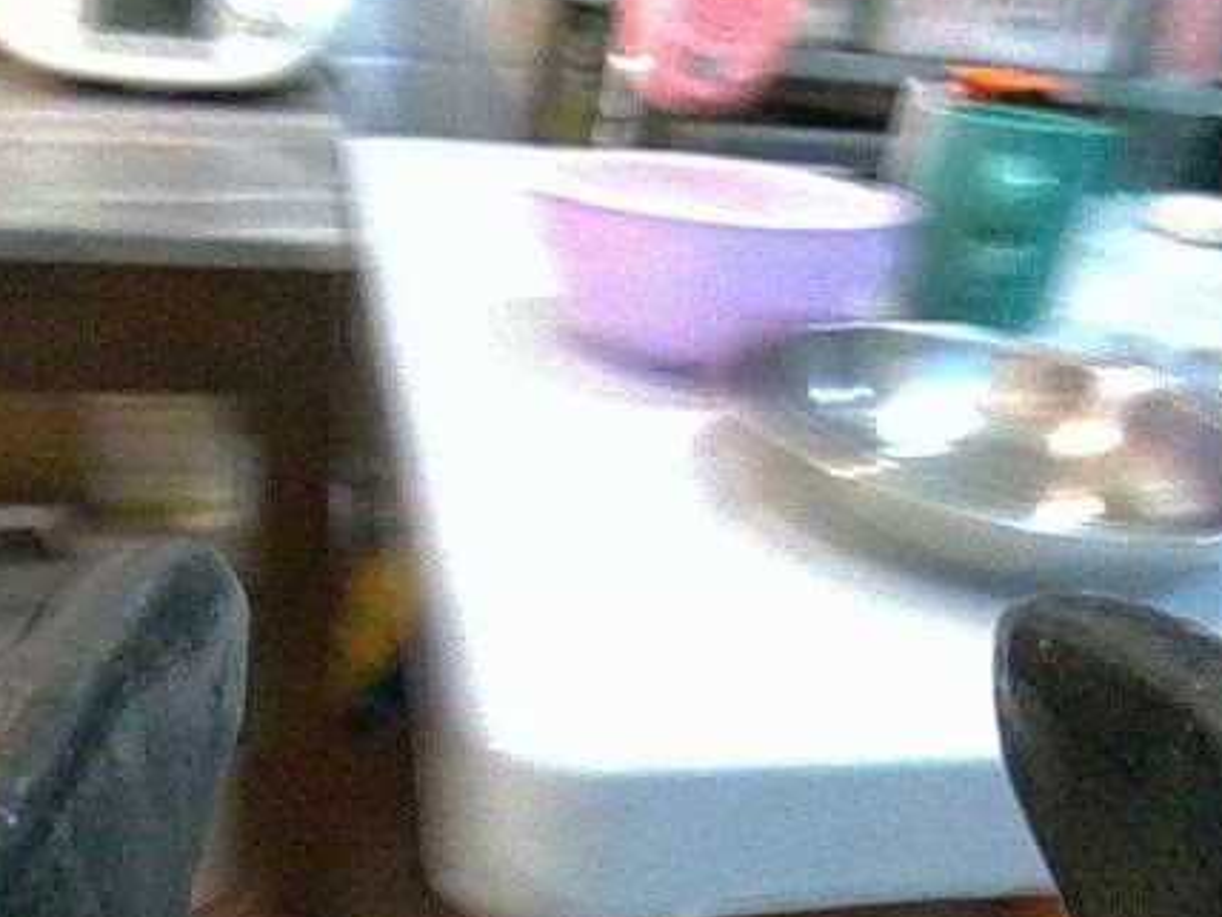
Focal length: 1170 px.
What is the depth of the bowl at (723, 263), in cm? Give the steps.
Physical size ~ 12.3 cm
Edges: (546, 244), (883, 282)
Apparent size = sqrt((883 - 546)**2 + (282 - 244)**2) = 339 px
Distance from the camera = focal length * physical size / apparent size = 1170 * 12.3 / 339 = 42.5 cm
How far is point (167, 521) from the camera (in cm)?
116.1
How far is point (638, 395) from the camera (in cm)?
41.2
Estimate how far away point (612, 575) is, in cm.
29.4
